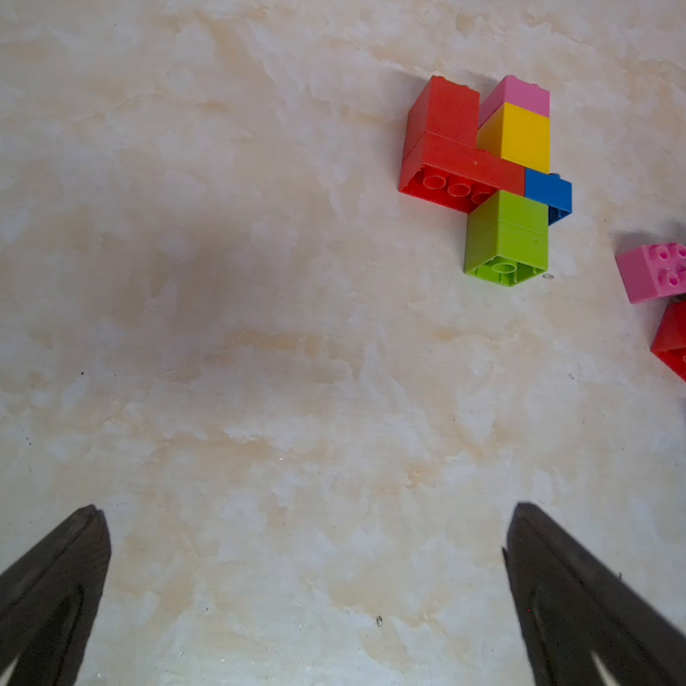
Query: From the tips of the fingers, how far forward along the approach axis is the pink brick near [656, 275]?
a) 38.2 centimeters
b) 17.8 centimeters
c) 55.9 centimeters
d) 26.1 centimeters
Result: b
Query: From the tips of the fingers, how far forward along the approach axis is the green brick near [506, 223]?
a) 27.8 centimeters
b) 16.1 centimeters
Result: b
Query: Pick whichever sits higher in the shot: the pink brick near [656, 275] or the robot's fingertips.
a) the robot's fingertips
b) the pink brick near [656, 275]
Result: b
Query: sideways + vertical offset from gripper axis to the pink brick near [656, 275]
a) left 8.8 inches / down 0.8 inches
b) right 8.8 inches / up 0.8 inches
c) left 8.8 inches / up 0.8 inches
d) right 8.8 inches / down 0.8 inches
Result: d
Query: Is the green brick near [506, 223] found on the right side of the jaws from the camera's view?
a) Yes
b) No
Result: a
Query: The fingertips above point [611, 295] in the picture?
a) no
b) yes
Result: a
